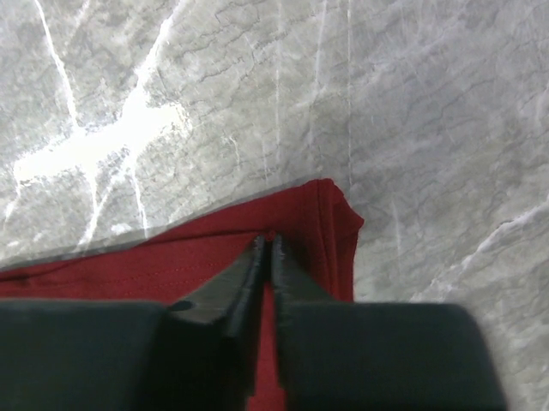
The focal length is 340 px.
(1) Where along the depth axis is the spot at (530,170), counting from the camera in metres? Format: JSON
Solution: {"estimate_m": 0.162}
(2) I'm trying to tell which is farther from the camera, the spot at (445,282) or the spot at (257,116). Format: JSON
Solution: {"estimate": "spot at (445,282)"}
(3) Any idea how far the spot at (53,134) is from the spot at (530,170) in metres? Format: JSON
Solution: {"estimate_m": 0.222}
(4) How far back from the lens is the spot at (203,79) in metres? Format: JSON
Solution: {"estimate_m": 0.142}
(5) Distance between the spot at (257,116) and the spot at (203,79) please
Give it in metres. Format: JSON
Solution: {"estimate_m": 0.027}
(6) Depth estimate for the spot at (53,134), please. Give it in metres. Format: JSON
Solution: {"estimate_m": 0.145}
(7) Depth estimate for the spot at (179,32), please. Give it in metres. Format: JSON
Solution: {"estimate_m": 0.136}
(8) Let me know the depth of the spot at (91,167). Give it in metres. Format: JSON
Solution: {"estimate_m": 0.150}
